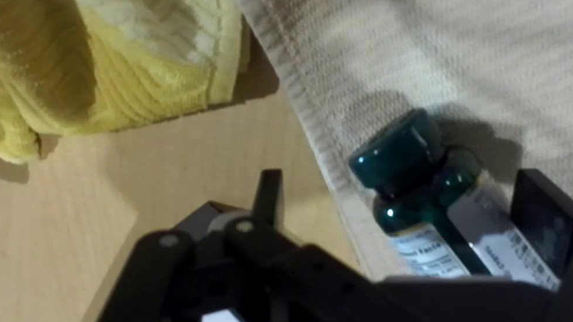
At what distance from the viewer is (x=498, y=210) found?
15.8 centimetres

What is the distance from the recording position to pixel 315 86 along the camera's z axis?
20.4cm

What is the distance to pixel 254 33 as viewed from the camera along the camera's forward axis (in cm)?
19.4

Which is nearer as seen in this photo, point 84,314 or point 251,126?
point 251,126

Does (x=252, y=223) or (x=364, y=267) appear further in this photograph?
(x=364, y=267)

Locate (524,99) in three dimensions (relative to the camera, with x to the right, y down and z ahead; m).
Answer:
(0.101, -0.026, 0.173)

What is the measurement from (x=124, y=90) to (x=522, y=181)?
18.6cm

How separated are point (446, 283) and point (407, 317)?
0.025 m

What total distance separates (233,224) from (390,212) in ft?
0.250

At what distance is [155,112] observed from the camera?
0.222 m

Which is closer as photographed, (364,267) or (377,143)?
(377,143)

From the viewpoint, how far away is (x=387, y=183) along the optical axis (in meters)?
0.169

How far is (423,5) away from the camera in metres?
0.174

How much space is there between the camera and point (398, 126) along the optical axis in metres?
0.169

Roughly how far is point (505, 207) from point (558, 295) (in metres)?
0.090

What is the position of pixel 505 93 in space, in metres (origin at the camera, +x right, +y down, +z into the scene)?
(0.094, -0.029, 0.175)

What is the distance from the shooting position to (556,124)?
0.565ft

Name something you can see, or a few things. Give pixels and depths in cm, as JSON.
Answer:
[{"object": "beige cloth", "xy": [529, 51], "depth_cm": 16.7}, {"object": "crumpled yellow towel", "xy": [120, 51], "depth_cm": 20.1}, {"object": "dark green bottle", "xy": [411, 207], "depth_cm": 16.3}]
